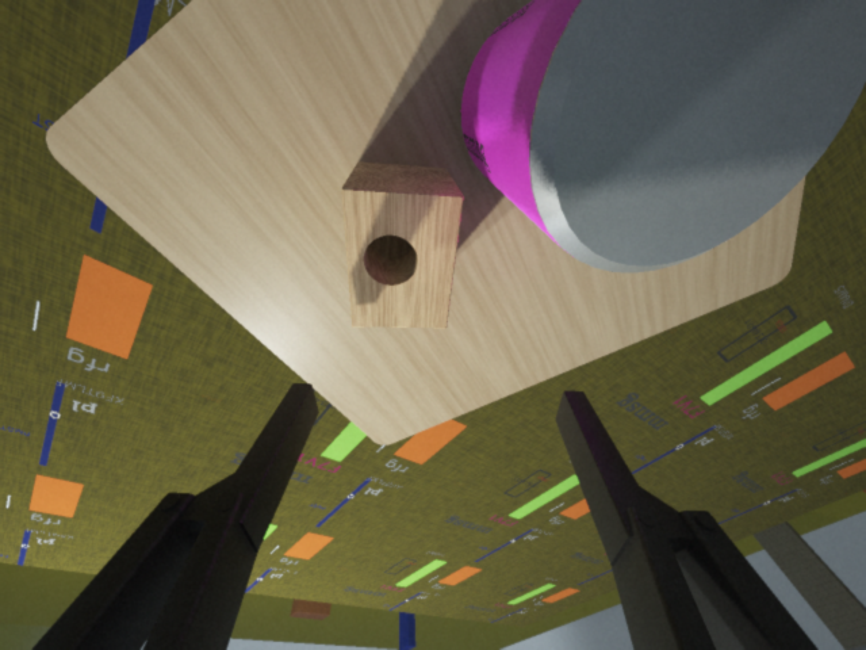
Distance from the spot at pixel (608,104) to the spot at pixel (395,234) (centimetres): 8.2
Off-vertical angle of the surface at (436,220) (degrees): 90
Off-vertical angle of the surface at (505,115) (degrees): 0
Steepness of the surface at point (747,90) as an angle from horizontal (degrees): 0
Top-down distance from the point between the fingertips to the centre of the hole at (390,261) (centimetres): 4.8
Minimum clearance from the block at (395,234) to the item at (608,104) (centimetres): 1.3
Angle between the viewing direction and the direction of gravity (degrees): 35
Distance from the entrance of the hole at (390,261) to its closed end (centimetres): 2.9
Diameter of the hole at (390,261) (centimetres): 2.3
